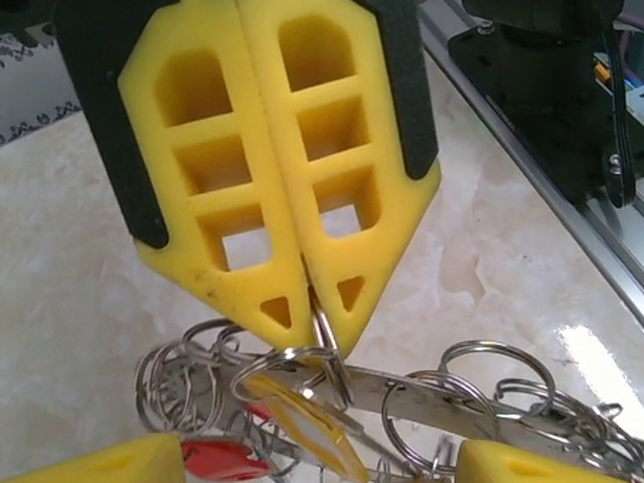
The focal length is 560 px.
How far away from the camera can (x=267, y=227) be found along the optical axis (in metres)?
0.089

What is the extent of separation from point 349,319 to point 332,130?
0.032 m

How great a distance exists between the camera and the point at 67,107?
0.656 m

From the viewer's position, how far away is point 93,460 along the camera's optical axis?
0.079 meters

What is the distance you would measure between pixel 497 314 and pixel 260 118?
0.284 meters

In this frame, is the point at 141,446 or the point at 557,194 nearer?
the point at 141,446

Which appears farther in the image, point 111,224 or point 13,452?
point 111,224

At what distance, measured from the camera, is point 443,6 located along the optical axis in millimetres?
529

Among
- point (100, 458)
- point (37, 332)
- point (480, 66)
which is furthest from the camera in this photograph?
point (480, 66)

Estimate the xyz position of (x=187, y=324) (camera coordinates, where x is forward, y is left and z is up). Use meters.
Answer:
(0.391, 0.094, -0.058)

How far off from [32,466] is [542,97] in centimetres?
42.4

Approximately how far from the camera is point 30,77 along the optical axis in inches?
24.34

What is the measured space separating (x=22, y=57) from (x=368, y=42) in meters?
0.635

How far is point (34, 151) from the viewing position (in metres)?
0.563

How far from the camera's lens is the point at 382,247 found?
0.092 metres

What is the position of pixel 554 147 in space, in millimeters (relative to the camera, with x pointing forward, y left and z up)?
(387, -160, 64)

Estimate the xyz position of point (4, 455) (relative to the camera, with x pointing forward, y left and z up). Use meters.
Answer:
(0.366, 0.213, -0.144)

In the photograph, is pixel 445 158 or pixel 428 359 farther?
pixel 445 158

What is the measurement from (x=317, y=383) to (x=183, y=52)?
60 mm

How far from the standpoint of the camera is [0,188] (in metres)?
0.542

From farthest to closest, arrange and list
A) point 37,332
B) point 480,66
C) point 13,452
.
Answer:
point 480,66 > point 37,332 > point 13,452

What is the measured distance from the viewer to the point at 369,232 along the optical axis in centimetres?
9.1

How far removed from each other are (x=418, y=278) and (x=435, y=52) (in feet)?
0.761
